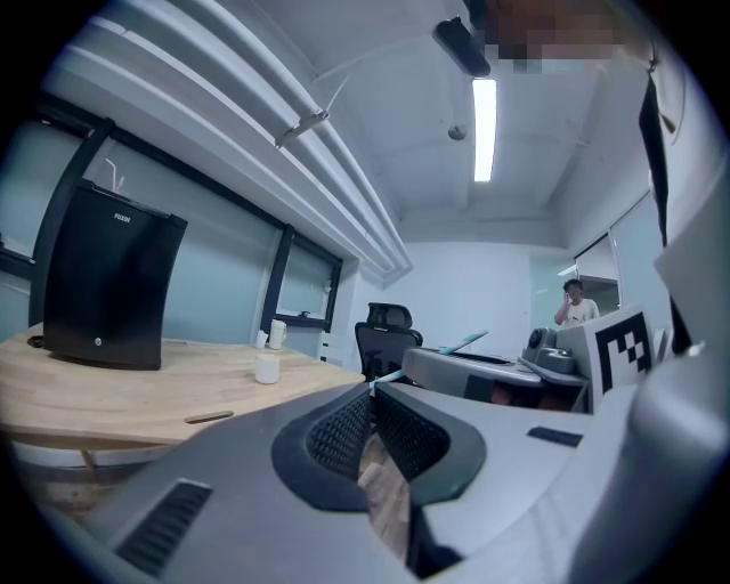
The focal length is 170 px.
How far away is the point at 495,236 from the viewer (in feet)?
7.81

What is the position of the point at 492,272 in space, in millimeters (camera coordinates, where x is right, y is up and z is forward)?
(1922, 325, 2311)

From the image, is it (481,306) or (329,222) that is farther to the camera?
(481,306)

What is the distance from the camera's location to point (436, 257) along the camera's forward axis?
2751 millimetres

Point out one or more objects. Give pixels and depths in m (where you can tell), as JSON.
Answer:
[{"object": "person", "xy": [575, 305]}, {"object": "wooden table", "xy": [104, 394]}, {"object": "small white cup", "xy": [266, 367], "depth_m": 0.515}, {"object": "black box", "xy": [108, 278]}]

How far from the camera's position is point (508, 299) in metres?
2.13

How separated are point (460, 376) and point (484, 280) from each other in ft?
9.32

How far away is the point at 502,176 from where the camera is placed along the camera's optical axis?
1975mm

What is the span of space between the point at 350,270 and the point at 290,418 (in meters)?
2.18

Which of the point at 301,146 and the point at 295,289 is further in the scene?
the point at 295,289

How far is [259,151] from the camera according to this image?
33.64 inches

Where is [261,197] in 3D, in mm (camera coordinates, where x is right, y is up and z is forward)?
(-805, 724, 1085)

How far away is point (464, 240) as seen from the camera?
8.529ft

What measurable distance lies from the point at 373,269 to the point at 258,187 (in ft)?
6.42

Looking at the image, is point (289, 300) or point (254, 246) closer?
point (254, 246)

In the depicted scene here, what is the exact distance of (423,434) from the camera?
59 millimetres

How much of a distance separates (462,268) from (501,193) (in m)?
1.61

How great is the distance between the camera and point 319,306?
6.856 feet
